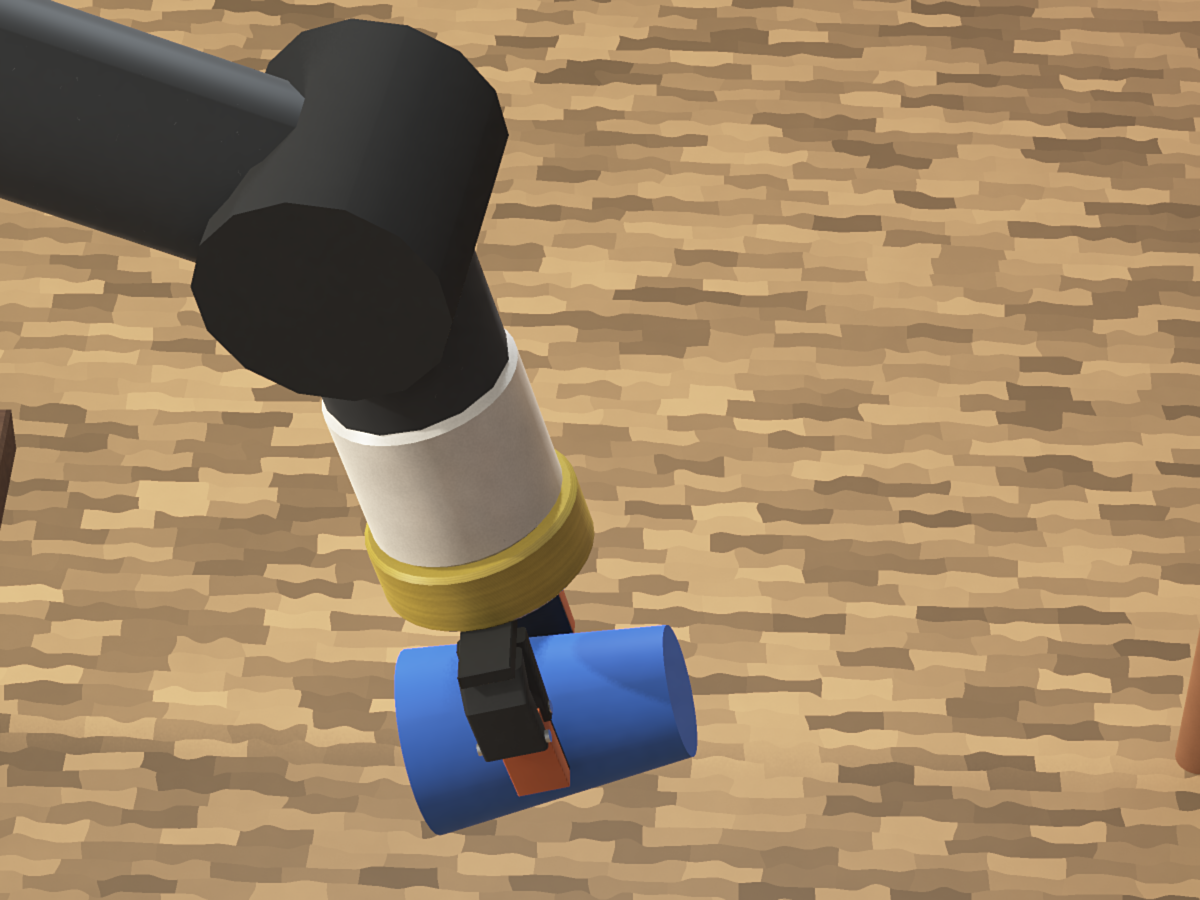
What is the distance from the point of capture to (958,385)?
8.743 ft

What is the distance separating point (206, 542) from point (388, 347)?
1.332 metres

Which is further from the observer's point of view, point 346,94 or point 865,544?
point 865,544

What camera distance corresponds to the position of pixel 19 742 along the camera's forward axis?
2.421 meters

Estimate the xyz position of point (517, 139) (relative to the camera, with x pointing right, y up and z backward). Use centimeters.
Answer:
(-6.2, 23.2, -284.0)

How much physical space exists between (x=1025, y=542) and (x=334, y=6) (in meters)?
0.745

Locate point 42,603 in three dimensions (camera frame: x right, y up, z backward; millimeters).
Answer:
(-367, -101, -2505)

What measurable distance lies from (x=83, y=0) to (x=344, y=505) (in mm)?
583

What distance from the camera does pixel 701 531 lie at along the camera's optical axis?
2562 millimetres

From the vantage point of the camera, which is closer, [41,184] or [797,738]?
[41,184]

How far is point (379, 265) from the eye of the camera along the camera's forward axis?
47.51 inches

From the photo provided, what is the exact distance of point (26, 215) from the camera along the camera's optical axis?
2771mm

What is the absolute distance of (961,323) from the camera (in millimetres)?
2709

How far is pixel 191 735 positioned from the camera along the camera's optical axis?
2.428m

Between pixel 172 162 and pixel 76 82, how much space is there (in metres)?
0.039

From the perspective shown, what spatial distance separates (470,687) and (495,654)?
0.015m

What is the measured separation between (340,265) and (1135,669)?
135.9 cm

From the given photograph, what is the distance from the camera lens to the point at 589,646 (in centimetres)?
137.6

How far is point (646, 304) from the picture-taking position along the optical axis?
8.914 ft

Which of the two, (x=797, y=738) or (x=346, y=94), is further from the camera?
(x=797, y=738)

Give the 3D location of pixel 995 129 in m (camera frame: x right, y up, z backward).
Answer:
(0.297, 0.241, -2.858)
